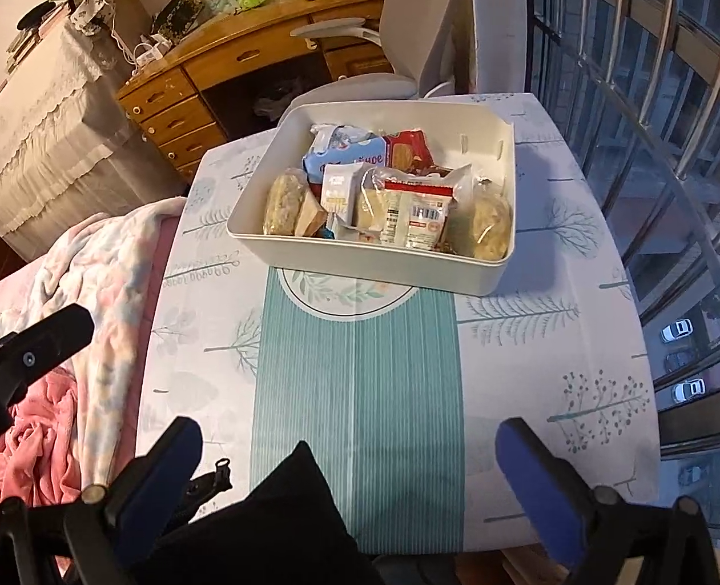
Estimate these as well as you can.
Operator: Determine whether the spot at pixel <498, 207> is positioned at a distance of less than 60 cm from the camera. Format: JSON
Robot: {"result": true}
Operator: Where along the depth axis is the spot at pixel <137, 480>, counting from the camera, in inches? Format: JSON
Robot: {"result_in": 2.7}
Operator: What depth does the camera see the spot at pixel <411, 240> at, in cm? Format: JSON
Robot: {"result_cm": 33.3}
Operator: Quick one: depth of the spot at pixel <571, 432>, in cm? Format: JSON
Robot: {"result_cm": 28.3}
